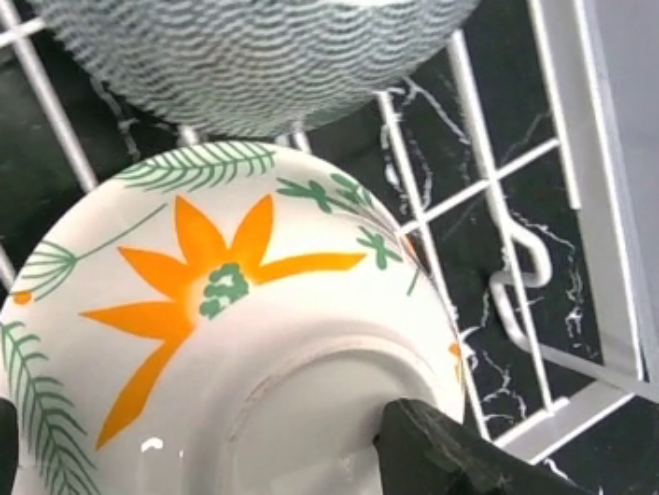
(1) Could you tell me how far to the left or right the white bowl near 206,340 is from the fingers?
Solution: 0.2 cm right.
